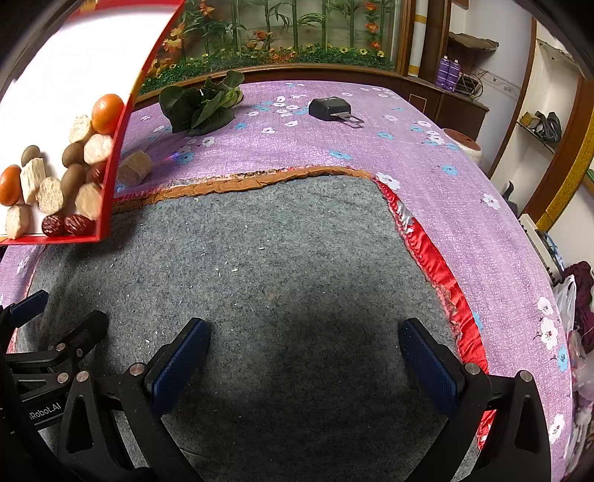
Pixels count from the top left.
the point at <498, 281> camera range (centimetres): 12.6
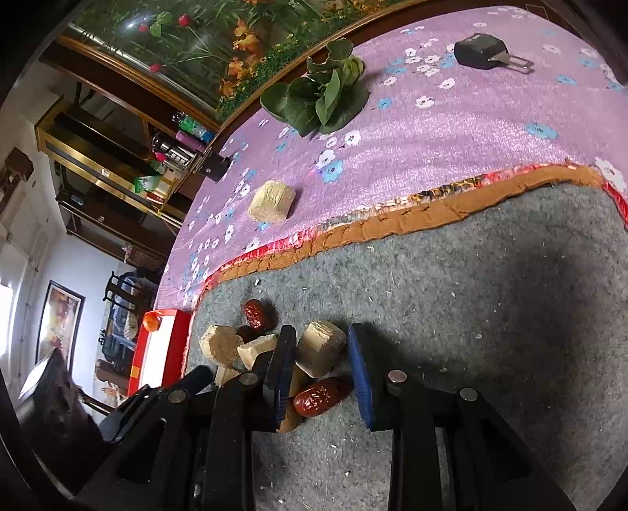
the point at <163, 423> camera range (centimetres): 5.3
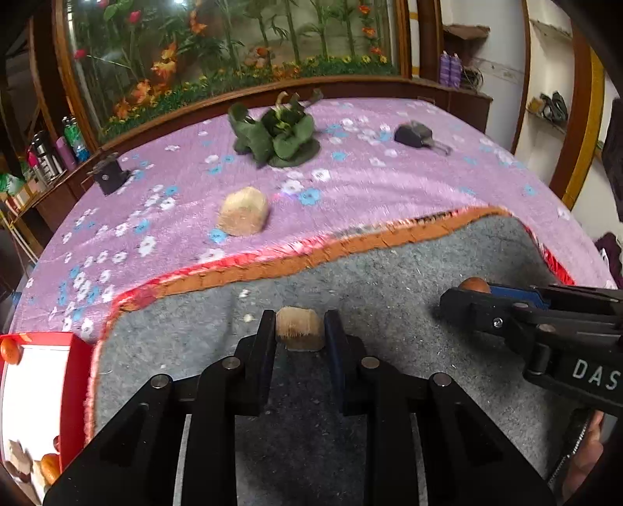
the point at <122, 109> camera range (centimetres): 84.2
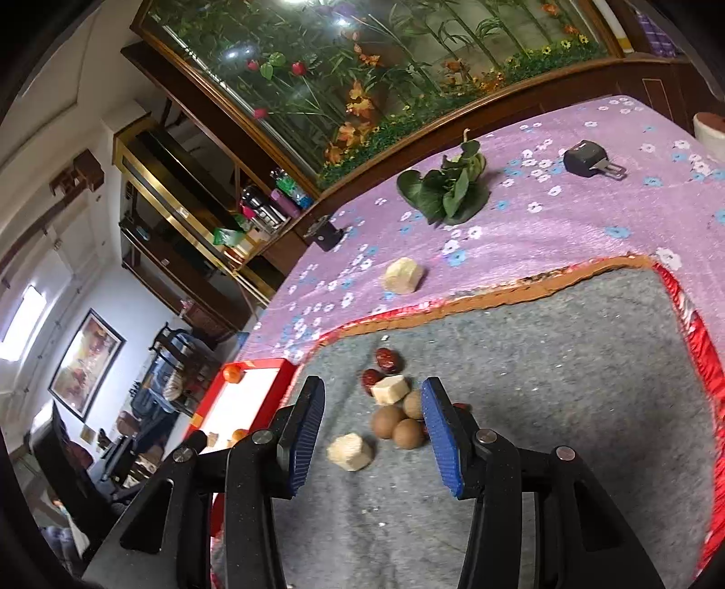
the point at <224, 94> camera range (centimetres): 107.5
